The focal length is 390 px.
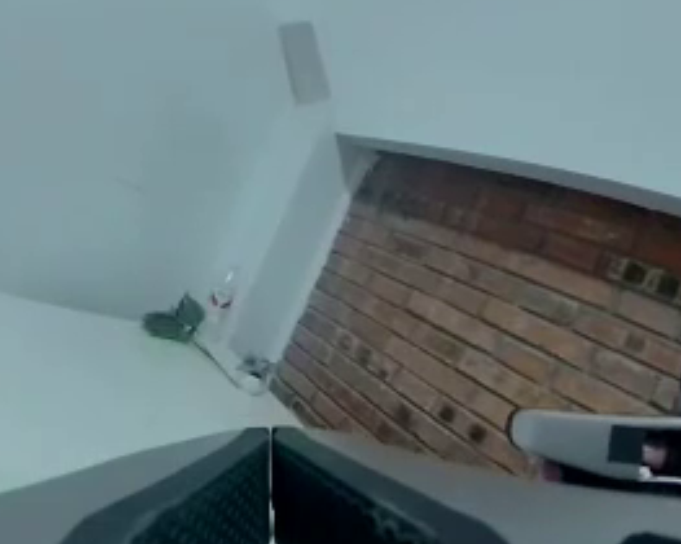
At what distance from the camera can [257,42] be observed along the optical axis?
953mm

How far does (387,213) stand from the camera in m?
1.084

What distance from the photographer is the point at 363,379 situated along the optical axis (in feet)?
3.264

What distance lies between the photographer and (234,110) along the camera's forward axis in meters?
0.975

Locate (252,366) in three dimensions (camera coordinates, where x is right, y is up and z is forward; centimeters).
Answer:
(-18.9, -21.0, 83.1)

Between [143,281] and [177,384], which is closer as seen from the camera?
[177,384]

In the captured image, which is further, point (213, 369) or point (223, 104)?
point (223, 104)

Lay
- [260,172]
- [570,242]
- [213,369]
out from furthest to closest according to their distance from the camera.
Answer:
[260,172], [213,369], [570,242]

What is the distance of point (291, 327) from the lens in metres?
1.182

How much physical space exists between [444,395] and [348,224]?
1.799 ft

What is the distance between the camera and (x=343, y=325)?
1076 mm

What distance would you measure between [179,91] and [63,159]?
1.085 ft

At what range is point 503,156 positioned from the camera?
75.9 centimetres

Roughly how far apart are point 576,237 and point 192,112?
93.5 centimetres

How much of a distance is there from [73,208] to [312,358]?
748 mm

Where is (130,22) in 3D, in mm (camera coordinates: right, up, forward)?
(-464, 579, 710)

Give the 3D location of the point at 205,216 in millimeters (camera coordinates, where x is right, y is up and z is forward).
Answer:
(-367, 153, 1017)

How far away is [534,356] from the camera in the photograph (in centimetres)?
77.5

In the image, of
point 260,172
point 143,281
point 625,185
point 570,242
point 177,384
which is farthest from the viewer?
point 260,172

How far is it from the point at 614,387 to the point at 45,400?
0.966m

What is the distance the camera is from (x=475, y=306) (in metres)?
0.876

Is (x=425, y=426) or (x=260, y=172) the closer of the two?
(x=425, y=426)

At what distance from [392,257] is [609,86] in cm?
62.9
